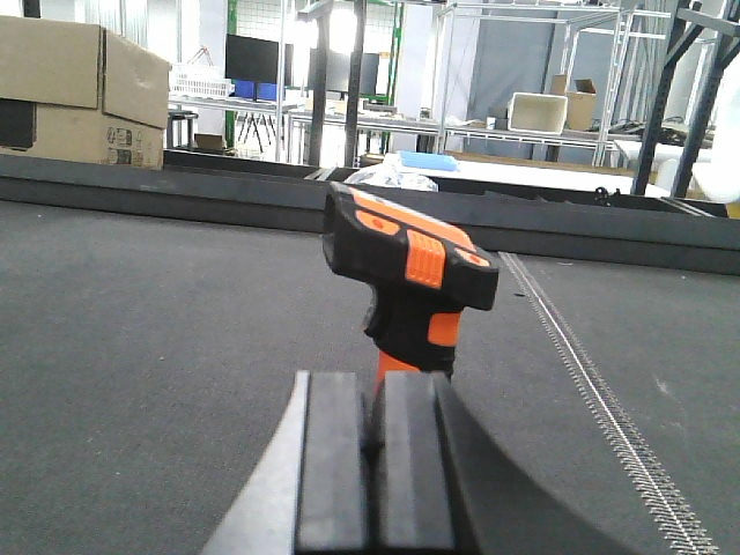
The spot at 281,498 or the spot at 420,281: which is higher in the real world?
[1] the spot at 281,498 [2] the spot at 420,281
1
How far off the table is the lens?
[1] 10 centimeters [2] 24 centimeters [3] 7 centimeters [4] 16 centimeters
2
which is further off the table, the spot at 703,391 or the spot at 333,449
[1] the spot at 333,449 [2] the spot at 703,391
1
